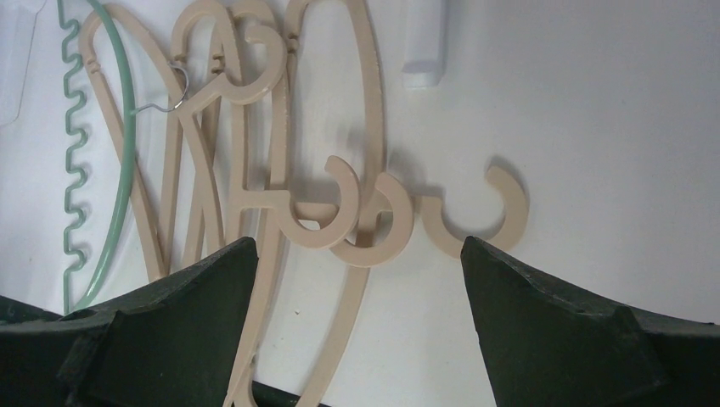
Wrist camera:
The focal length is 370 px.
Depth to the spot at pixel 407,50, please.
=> ~0.31 m
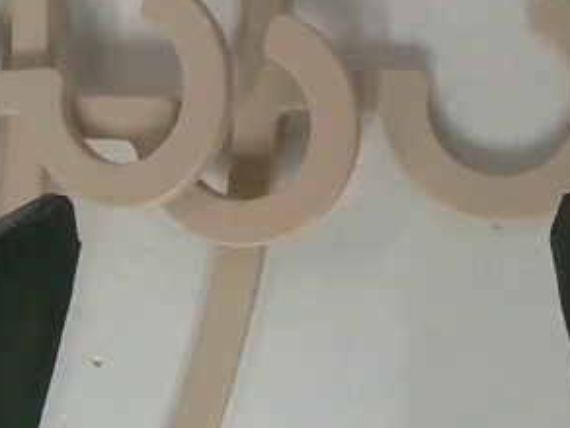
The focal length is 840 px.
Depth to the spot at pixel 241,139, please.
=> ~0.29 m
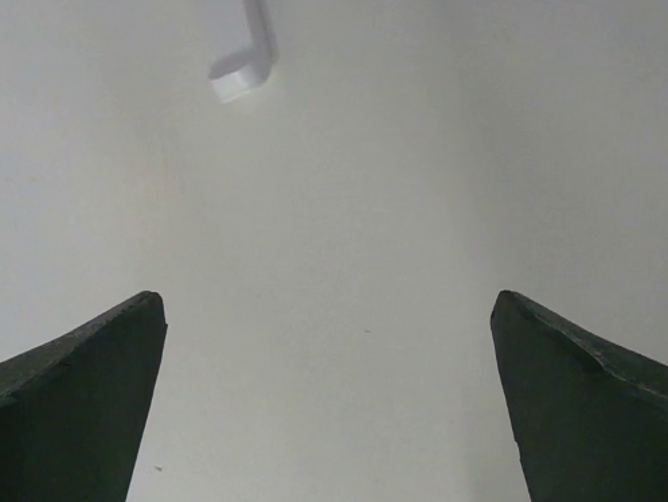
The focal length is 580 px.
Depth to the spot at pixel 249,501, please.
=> ~0.33 m
